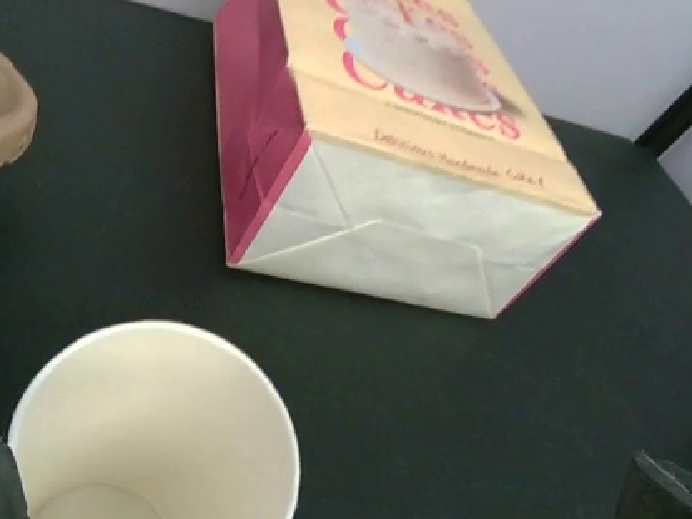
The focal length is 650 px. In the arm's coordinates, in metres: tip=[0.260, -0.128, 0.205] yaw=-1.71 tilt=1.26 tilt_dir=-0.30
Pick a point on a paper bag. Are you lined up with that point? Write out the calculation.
Paper bag: at (395, 170)
Where the gripper would land, going straight down: below the image
Error right in the image ≈ 0.086 m
Error up in the image ≈ 0.238 m
Image right, in the arm's axes = (cos(yaw), sin(yaw)) = (cos(-1.71), sin(-1.71)) = (-0.139, -0.990)
Image up, in the arm's axes = (-sin(yaw), cos(yaw)) = (0.990, -0.139)
Move = error right · image right + error up · image up = 0.086 · (-0.139, -0.990) + 0.238 · (0.990, -0.139) = (0.224, -0.118) m
Goal = tip + move = (0.260, -0.128) + (0.224, -0.118) = (0.484, -0.246) m
Distance to move = √(0.224² + (-0.118)²) = 0.253 m
Lined up (within 0.02 m)? 0.253 ≥ 0.02, so no
